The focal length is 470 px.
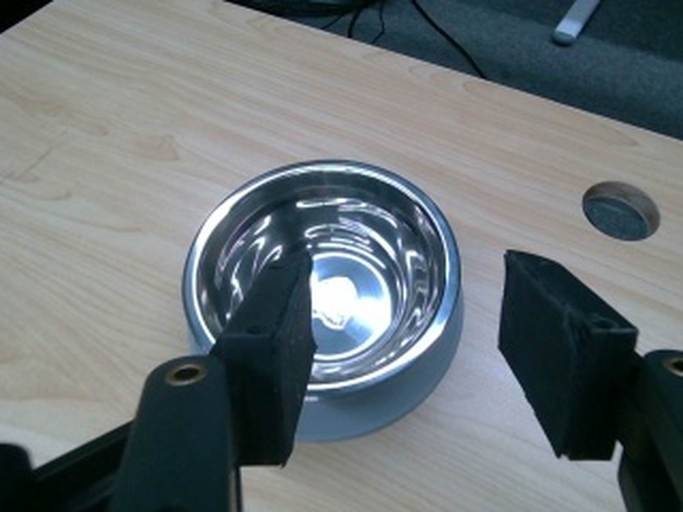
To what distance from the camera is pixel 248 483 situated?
0.758ft

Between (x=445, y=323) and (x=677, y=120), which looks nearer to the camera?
(x=445, y=323)

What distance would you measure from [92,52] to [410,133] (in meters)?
0.303

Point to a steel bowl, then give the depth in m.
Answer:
[325, 282], 0.281 m

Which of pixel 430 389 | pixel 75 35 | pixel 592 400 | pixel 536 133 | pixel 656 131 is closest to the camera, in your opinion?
pixel 592 400

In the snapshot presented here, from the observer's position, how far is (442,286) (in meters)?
0.233

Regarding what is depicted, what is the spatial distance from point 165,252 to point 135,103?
0.516 feet

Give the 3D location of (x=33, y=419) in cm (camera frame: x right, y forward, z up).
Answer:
(-16.5, 25.8, -8.8)

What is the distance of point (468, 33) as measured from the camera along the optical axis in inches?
59.20

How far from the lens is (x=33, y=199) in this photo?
1.121 ft

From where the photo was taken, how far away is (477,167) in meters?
0.328

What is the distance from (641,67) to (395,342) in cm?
156.4

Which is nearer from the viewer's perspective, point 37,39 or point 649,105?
point 37,39

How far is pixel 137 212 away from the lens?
1.077 ft

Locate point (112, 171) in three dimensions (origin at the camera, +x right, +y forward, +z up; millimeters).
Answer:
(-168, 350, 62)

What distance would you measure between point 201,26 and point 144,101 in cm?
10.7

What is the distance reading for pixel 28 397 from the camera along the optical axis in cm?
26.4

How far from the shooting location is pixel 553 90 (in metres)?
1.333
